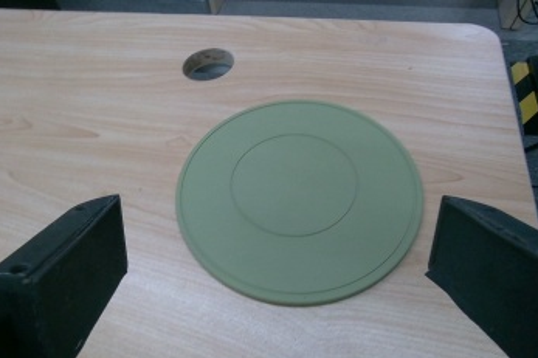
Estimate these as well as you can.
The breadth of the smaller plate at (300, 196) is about 156 mm.
